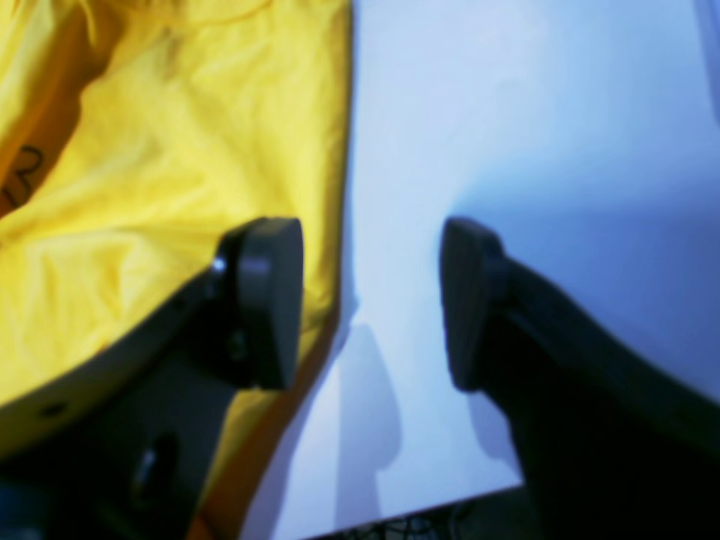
distance from camera to the spot at pixel (164, 76):
19 cm
dist the spot at pixel (296, 196) to the spot at pixel (122, 222):
9 cm
the spot at pixel (599, 29)–the spot at pixel (164, 76) distance:
18 cm
the spot at pixel (158, 323) camera range:
8 cm
measured depth of the spot at pixel (122, 222):
19 cm
the spot at pixel (462, 412) camera range:
15 cm
the spot at pixel (392, 28) depth value:
16 cm
camera-to-spot at pixel (599, 29) distance:
14 cm
